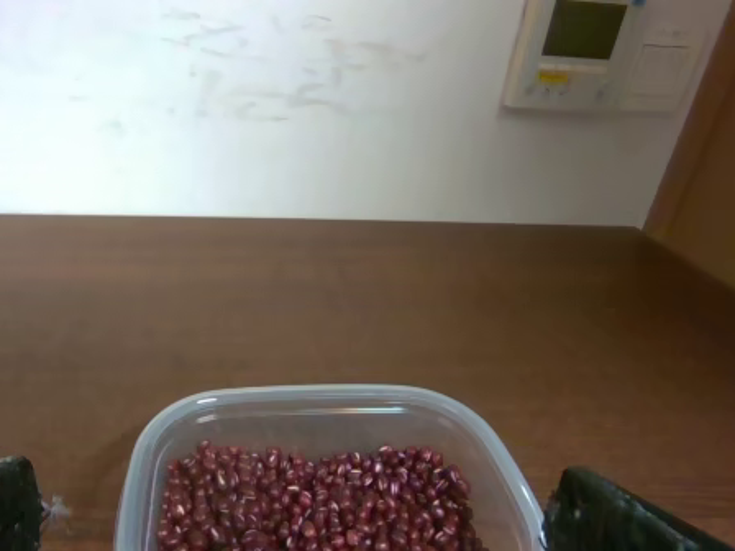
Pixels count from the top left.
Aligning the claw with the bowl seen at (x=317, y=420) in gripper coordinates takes 1 cm right and 9 cm down.
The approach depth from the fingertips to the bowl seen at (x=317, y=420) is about 14 cm.
